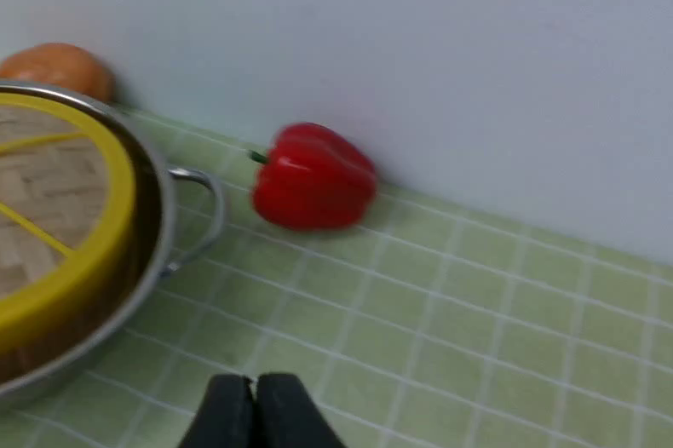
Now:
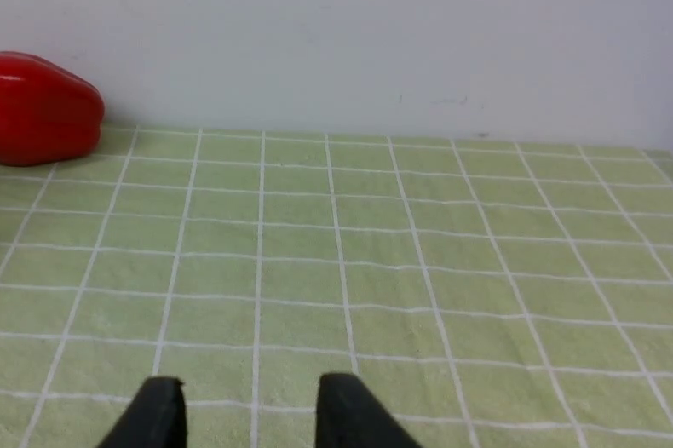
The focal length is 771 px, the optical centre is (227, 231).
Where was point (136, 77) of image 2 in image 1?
[408, 149]
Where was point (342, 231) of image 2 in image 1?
[568, 390]
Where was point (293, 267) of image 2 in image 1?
[508, 428]
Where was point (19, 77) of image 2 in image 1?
[305, 167]
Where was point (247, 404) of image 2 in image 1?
out of view
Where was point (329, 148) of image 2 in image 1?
[584, 265]
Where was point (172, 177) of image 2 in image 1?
[418, 272]
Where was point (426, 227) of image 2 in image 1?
[654, 411]
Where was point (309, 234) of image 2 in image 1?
[534, 388]
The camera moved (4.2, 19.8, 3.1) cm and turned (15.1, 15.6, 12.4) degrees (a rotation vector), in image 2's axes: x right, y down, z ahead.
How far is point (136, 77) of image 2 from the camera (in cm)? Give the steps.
In image 1: (408, 149)
Lens distortion: small
Corrected for the turn = (408, 149) rotated by (-15.1, -15.6, -12.4) degrees = (196, 339)
Disparity in y = 339 - 77 = 262 px
Pixels from centre = 339 - 231 = 108 px
Depth = (focal length * move down - pixels from centre * move ahead) / disparity = (771 * 19.8 - 108 * 3.1) / 262 = (15265.8 - 334.8) / 262 = 14931 / 262 = 57.0 cm
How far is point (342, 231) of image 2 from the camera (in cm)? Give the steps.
In image 1: (568, 390)
Lens distortion: small
Corrected for the turn = (568, 390) rotated by (-15.1, -15.6, -12.4) degrees = (403, 537)
Disparity in y = 537 - 231 = 306 px
Pixels from centre = 537 - 231 = 306 px
Depth = (focal length * move down - pixels from centre * move ahead) / disparity = (771 * 19.8 - 306 * 3.1) / 306 = (15265.8 - 948.6) / 306 = 14317.2 / 306 = 46.8 cm
